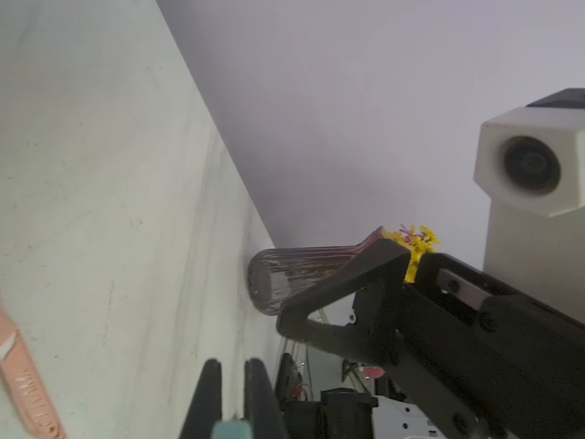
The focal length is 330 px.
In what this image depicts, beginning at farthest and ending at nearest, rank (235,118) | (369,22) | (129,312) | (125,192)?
1. (235,118)
2. (369,22)
3. (125,192)
4. (129,312)

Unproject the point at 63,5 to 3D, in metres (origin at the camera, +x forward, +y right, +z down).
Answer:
(0.299, -0.241, -0.212)

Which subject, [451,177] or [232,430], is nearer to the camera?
[232,430]

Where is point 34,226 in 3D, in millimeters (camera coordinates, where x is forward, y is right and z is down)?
(238, -209, 6)

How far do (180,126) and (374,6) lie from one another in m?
0.331

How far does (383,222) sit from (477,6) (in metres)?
0.358

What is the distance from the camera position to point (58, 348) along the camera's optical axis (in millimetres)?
243

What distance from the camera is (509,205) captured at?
14.8cm

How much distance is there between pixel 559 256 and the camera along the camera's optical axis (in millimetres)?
148

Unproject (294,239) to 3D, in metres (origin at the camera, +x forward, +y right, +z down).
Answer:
(0.750, -0.001, 0.038)

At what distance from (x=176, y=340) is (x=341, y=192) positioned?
1.360 ft

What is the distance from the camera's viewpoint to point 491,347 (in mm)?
161

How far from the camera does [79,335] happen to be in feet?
0.857

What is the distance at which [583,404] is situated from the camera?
5.36 inches

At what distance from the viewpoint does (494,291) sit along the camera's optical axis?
0.172 metres

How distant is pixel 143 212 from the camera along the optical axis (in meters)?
0.355

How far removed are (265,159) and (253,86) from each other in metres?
0.136

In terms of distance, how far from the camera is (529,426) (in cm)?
15.0

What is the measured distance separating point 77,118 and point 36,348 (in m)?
0.197

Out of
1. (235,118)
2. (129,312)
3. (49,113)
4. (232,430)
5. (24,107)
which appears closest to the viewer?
(232,430)

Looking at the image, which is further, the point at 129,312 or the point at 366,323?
the point at 129,312

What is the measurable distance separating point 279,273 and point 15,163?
0.407 meters
